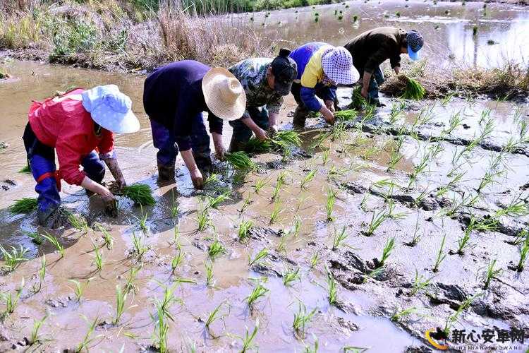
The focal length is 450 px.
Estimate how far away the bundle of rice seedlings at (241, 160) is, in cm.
430.1
